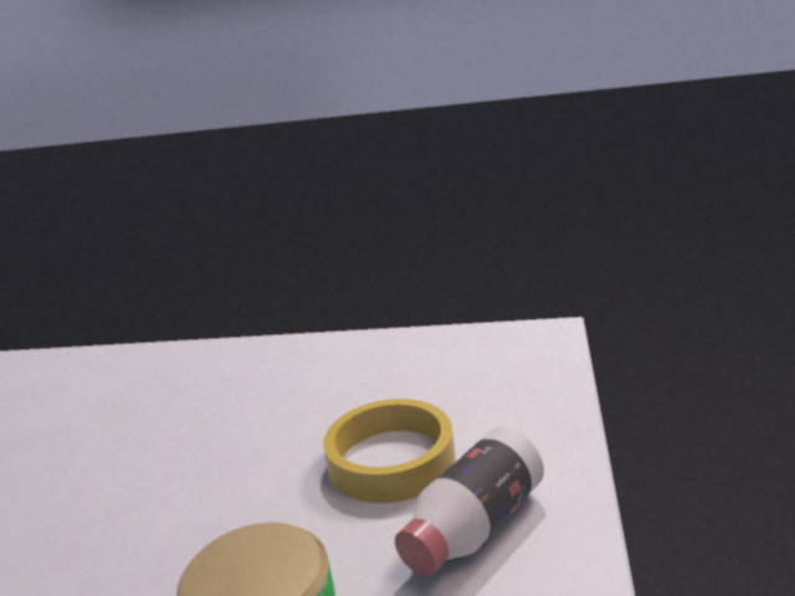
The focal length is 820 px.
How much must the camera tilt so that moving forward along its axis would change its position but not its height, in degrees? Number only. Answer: 24
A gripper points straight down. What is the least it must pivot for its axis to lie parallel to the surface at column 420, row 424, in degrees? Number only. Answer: 0
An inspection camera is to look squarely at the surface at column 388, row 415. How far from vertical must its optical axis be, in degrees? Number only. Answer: 90
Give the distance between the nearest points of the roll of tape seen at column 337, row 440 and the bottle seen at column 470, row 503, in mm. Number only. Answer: 22
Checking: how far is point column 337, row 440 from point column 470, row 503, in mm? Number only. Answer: 144
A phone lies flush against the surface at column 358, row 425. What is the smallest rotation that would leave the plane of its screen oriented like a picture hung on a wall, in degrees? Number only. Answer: 0
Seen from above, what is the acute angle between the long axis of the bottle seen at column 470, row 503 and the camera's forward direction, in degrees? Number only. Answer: 43
